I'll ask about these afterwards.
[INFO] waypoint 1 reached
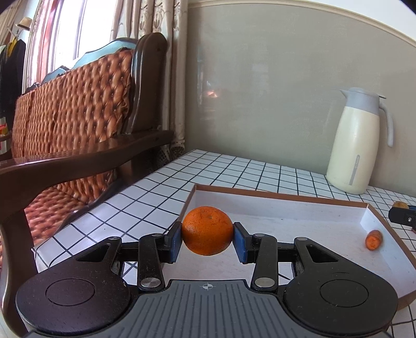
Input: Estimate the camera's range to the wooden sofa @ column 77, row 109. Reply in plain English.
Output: About 57.5 cm from the camera.
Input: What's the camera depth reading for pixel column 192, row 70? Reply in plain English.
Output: It's about 60.3 cm away.
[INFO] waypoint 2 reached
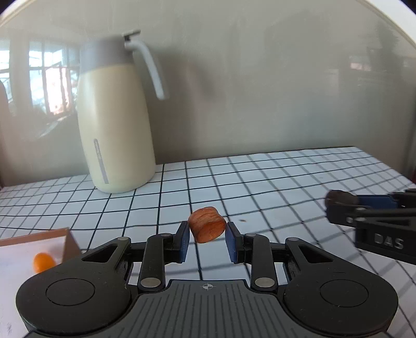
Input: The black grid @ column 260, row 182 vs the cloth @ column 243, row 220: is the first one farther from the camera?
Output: yep
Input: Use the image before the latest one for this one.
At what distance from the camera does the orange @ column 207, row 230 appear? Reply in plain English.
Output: Looks like 12.9 cm.
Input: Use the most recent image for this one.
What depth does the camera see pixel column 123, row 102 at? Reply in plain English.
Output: I'd estimate 26.9 cm.
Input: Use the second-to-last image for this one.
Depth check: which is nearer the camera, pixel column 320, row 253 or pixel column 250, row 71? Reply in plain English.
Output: I'd say pixel column 320, row 253.
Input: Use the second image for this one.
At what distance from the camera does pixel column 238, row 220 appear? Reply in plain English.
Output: 25.3 cm.
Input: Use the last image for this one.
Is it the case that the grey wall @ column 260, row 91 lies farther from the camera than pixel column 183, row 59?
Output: yep
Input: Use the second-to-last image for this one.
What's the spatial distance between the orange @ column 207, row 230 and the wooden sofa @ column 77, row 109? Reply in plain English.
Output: Roughly 72.6 cm.
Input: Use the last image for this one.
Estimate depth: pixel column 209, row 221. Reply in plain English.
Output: 14.4 cm from the camera.
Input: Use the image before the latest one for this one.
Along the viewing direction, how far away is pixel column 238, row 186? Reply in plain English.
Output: The camera is 42.0 cm from pixel column 238, row 186.
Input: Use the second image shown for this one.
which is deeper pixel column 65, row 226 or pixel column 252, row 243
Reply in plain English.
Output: Pixel column 65, row 226 sits farther back.
